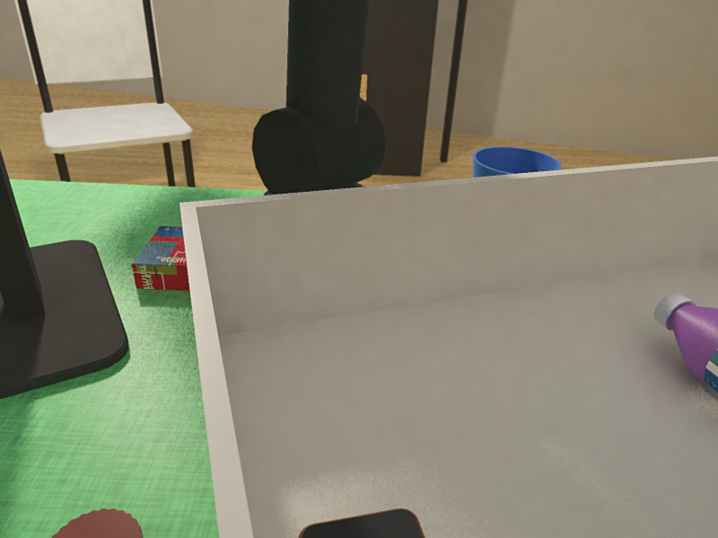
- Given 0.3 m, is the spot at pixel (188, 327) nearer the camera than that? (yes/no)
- No
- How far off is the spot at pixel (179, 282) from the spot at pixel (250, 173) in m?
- 2.338 m
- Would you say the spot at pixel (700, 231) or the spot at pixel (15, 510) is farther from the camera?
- The spot at pixel (700, 231)
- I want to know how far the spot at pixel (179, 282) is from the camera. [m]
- 0.514 m
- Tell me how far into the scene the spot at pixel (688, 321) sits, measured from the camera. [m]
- 0.429 m
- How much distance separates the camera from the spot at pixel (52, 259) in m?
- 0.540 m
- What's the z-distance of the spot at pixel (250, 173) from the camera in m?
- 2.768 m
